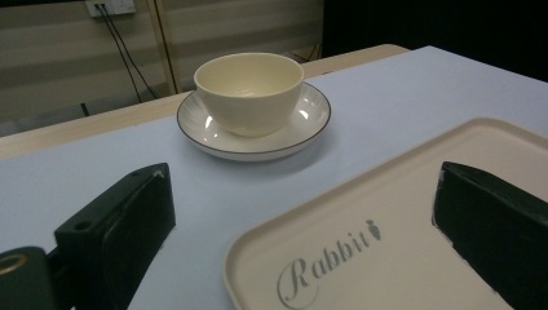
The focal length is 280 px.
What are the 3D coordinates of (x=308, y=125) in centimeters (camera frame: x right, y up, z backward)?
(4.1, 3.6, -34.1)

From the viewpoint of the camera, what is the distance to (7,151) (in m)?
0.357

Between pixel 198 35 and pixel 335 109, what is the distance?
123.0cm

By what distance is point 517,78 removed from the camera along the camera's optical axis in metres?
0.469

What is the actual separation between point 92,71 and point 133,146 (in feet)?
3.751

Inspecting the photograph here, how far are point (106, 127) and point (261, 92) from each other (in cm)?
23.0

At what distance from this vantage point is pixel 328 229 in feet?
0.771

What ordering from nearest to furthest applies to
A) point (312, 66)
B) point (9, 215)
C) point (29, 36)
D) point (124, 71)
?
point (9, 215)
point (312, 66)
point (29, 36)
point (124, 71)

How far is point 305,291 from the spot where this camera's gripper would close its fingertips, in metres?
0.122

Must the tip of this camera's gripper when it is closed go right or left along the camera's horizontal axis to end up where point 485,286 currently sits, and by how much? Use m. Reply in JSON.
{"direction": "right", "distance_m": 0.142}

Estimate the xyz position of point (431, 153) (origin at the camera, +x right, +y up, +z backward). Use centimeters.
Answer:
(17.4, 0.2, -31.1)

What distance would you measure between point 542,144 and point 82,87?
4.888 feet

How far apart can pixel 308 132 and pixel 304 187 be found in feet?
0.265

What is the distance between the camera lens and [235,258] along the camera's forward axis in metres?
0.211

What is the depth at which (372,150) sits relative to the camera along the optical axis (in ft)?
1.056

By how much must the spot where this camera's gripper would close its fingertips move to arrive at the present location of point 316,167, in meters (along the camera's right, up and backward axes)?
(0.035, -0.005, -0.187)

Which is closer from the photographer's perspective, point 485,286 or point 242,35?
point 485,286

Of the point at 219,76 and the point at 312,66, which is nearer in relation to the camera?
the point at 219,76

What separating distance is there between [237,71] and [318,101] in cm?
11.0

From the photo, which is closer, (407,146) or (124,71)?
(407,146)

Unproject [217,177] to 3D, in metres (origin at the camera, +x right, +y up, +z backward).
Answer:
(-0.058, -0.023, -0.289)

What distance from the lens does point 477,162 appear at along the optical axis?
301 mm

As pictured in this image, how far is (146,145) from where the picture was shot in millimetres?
329

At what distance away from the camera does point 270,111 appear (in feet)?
0.929

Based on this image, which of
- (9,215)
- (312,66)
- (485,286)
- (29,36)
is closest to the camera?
(485,286)

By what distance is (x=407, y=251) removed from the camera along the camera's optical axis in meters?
0.220

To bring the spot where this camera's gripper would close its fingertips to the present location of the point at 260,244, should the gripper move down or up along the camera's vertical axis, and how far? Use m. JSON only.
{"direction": "down", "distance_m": 0.064}
